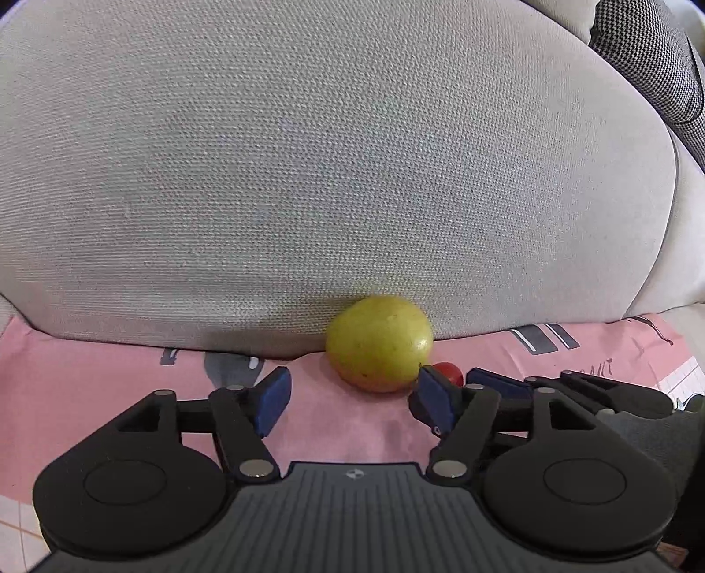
<question>What's the depth to the pink cloth at (109, 388)?
[A] 169 mm [B] 111 mm [C] 73 mm</question>
<answer>A</answer>
<question>Please tell me the depth of the yellow-green pear at (380, 342) as seen from the camera.
[A] 192 mm [B] 307 mm</question>
<answer>A</answer>
<question>Please report the distance between the lens and the grey sofa back cushion at (334, 166).
[A] 171 mm [B] 328 mm [C] 1209 mm [D] 629 mm</question>
<answer>A</answer>
<question>Checking: how far is the spot at pixel (333, 73) from my camera right now?
[A] 146 mm [B] 269 mm</question>
<answer>A</answer>
<question>What's the z-distance of the spot at pixel (150, 163) from the camera?
[A] 142 mm [B] 206 mm</question>
<answer>A</answer>
<question>How much is the distance from the spot at pixel (155, 67) to the grey sofa back cushion at (334, 166)?
[A] 187 mm [B] 117 mm [C] 74 mm</question>
<answer>B</answer>
<question>Please report the distance between the lens and the spot at pixel (231, 205).
[A] 603 mm [B] 88 mm [C] 317 mm [D] 167 mm</question>
<answer>D</answer>
